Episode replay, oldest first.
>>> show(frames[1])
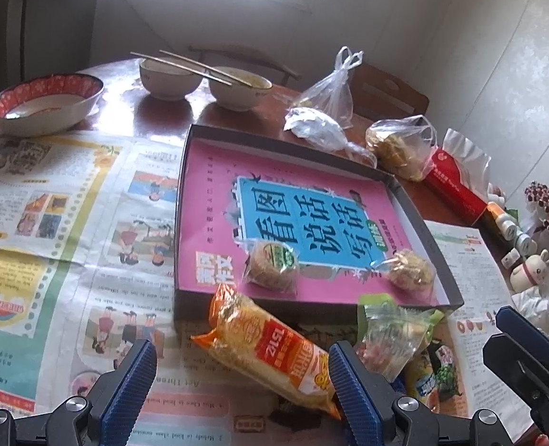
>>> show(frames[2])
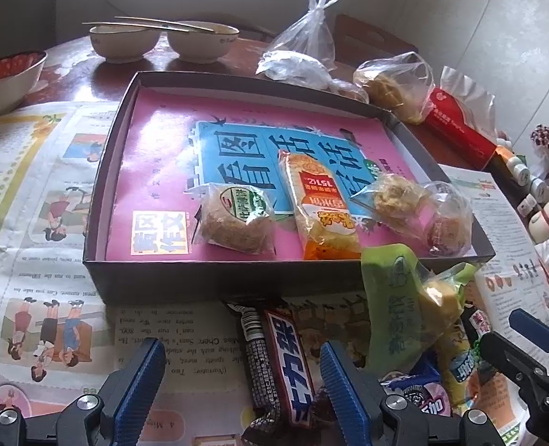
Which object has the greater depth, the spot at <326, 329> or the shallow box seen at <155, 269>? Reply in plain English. Comparing the shallow box seen at <155, 269> and the spot at <326, 329>, the more distant object is the spot at <326, 329>.
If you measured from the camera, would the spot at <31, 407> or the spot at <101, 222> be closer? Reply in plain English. Of the spot at <31, 407> and the spot at <101, 222>, the lower depth value goes to the spot at <31, 407>.
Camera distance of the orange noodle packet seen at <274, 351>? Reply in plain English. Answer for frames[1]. The orange noodle packet seen at <274, 351> sits 15.1 cm from the camera.
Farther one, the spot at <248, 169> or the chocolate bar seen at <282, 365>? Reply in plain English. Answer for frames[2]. Of the spot at <248, 169> and the chocolate bar seen at <282, 365>, the one farther from the camera is the spot at <248, 169>.
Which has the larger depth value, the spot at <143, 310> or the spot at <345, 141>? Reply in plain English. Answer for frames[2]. Of the pair the spot at <143, 310> and the spot at <345, 141>, the one farther out is the spot at <345, 141>.
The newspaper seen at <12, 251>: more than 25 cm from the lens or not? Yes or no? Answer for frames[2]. No
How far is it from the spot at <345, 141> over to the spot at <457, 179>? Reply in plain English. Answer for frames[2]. Measured in 3D, the distance from the spot at <345, 141> to the spot at <457, 179> is 21.9 cm.
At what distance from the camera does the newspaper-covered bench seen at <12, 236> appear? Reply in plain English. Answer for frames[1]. Looking through the camera, the newspaper-covered bench seen at <12, 236> is about 17.7 cm away.
